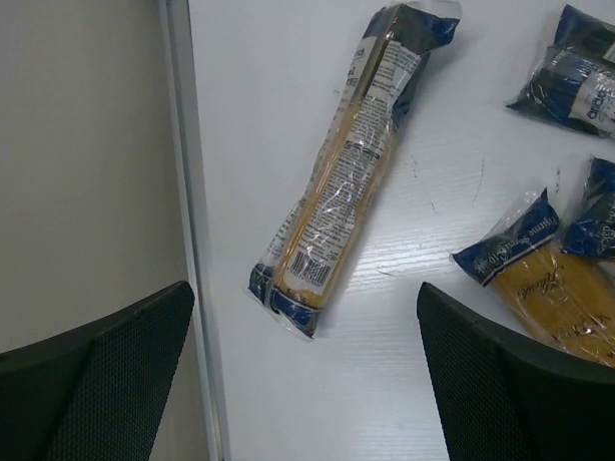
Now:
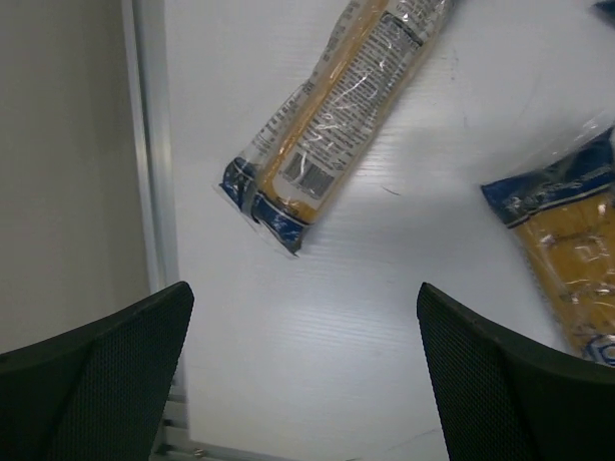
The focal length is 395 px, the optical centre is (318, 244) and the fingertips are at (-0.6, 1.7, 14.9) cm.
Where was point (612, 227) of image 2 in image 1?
[567, 271]
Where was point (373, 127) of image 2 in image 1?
[354, 223]
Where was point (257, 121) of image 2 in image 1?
[270, 233]
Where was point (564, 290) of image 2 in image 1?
[548, 336]
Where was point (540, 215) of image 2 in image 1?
[506, 271]
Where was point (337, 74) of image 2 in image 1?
[320, 189]
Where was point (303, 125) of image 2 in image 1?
[301, 230]
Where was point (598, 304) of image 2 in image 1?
[583, 346]
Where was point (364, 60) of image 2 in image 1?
[338, 176]
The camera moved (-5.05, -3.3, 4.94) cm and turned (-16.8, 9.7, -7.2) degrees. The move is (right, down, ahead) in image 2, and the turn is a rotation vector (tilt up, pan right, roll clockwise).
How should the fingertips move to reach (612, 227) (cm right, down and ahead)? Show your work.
In image 1: (567, 271)
Lens distortion: small
With the camera's turn undone = (567, 271) rotated by (16.8, -9.7, 7.2) degrees = (486, 182)
Shift in x = 486 - 612 = -126 px
Pixels from centre = 486 - 318 = 168 px
Depth = (focal length * move right - pixels from centre * move ahead) / shift = (395 * (-5.05) - 168 * 4.94) / (-126) = (-1994.75 - 829.92) / (-126) = -2824.67 / (-126) = 22.4 cm
Right of the camera ≈ 16.9 cm
Down from the camera ≈ -0.9 cm
From the fingertips = (right, down, depth) - fingertips = (16.9, -0.9, 22.4) - (-0.6, 1.7, 14.9) = (17.5, -2.6, 7.5) cm
Would closing now pinch that exact spot? no
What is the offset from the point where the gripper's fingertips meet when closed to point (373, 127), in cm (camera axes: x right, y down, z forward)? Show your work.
In image 1: (354, 223)
Lens distortion: small
With the camera's turn undone = (354, 223) rotated by (16.8, -9.7, 7.2) degrees = (297, 102)
Shift in x = 297 - 373 = -76 px
Pixels from centre = 297 - 318 = -21 px
Depth = (focal length * move right - pixels from centre * move ahead) / shift = (395 * (-5.05) - (-21) * 4.94) / (-76) = (-1994.75 - (-103.74)) / (-76) = -1891.01 / (-76) = 24.9 cm
Right of the camera = (x - centre x) * depth / focal length = (373 - 318) * 24.9 / 395 = 3.5 cm
Down from the camera = (y - centre y) * depth / focal length = (127 - 244) * 24.9 / 395 = -7.4 cm
From the fingertips = (right, down, depth) - fingertips = (3.5, -7.4, 24.9) - (-0.6, 1.7, 14.9) = (4.1, -9.1, 10.0) cm
Would closing now pinch that exact spot? no
